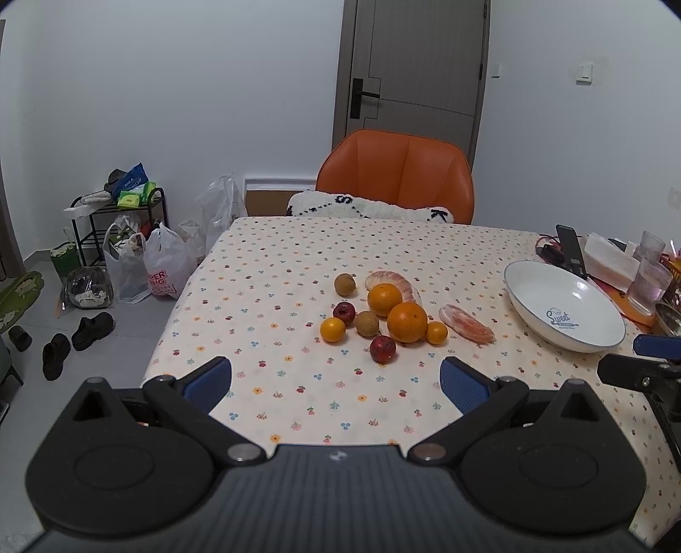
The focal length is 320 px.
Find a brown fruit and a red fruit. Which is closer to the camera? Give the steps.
Brown fruit: at (365, 321), depth ≈ 31.8 cm
Red fruit: at (384, 348), depth ≈ 28.9 cm
Depths: 28.9 < 31.8
Closer: red fruit
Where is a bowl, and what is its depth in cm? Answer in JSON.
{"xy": [566, 309], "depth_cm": 38.4}
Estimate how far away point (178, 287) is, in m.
1.452
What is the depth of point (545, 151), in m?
1.130
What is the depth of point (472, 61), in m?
1.421
